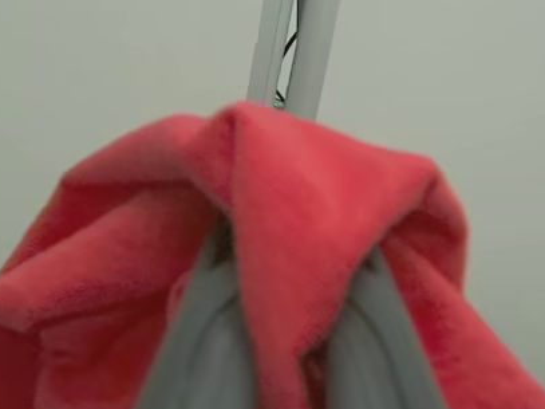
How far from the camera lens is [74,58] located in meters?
0.622

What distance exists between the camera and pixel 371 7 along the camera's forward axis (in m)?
0.658

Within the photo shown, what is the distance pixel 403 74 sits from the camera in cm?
68.9

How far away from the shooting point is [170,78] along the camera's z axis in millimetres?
647

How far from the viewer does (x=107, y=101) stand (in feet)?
2.107

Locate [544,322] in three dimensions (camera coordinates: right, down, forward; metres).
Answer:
(0.342, 0.149, 0.832)

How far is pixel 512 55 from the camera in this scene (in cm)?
70.3

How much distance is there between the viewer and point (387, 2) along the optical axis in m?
0.659

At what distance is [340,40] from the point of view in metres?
0.664

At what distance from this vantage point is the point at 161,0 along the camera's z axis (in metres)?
0.620

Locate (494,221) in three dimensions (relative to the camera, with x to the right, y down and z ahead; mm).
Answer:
(261, 21, 770)
